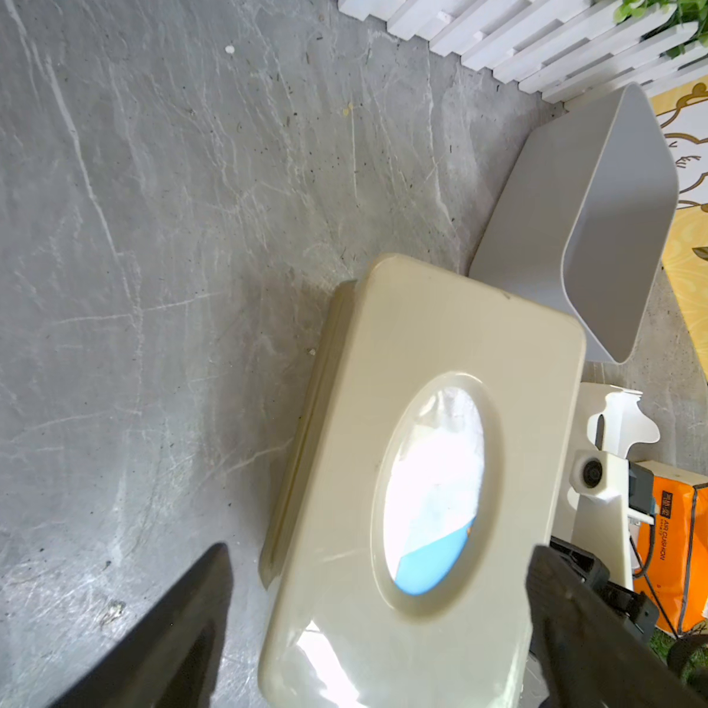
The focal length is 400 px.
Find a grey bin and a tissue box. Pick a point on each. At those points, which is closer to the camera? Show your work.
Grey bin: at (596, 266), depth ≈ 38.3 cm
Tissue box: at (683, 566), depth ≈ 42.8 cm
Compare the depths: 38.3 < 42.8
Closer to the camera: grey bin
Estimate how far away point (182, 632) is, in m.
0.074
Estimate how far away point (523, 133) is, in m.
0.366
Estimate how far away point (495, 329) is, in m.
0.174
